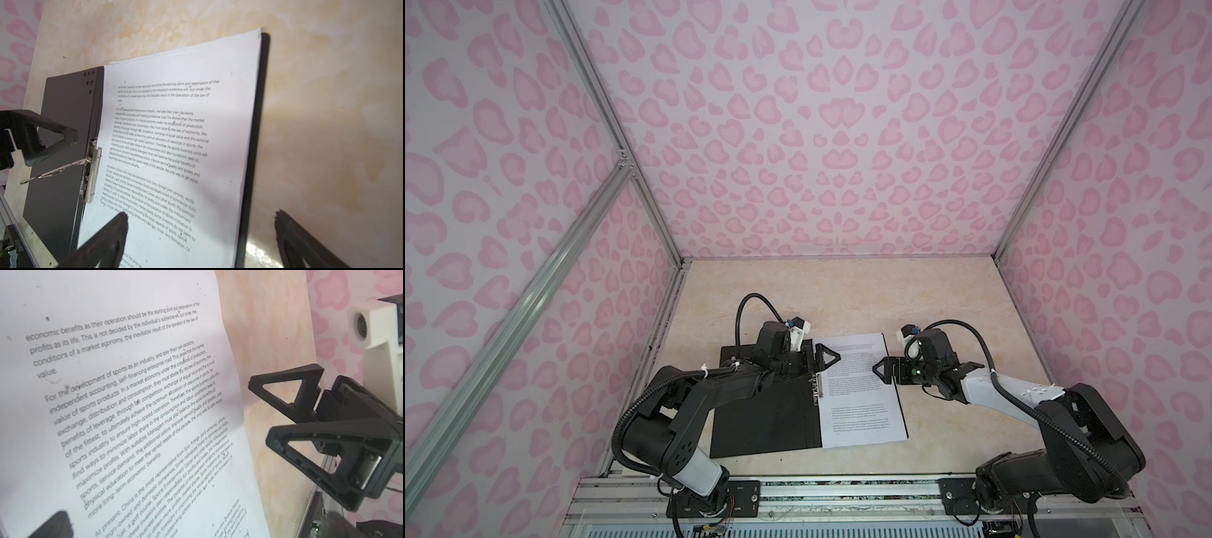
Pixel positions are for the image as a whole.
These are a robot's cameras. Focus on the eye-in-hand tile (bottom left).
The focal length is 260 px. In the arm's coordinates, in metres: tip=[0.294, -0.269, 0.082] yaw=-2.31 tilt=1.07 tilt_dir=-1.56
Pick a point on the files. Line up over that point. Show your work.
Files: pixel (93, 386)
Where the gripper would land: (82, 497)
Error right in the image ≈ 0.003 m
Error up in the image ≈ 0.055 m
Image right, in the arm's axes = (cos(yaw), sin(yaw)) = (cos(-2.31), sin(-2.31)) = (-0.674, -0.739)
Image up, in the arm's axes = (-sin(yaw), cos(yaw)) = (0.739, -0.674)
Move = error right * image right + error up * image up = 0.003 * (-0.674, -0.739) + 0.055 * (0.739, -0.674) = (0.039, -0.039) m
New position = tip + move = (0.294, -0.269) + (0.039, -0.039) = (0.333, -0.308) m
Distance to move = sqrt(0.039^2 + (-0.039)^2) = 0.055 m
Lined up before moving (within 0.02 m)? 0.055 >= 0.02, so no
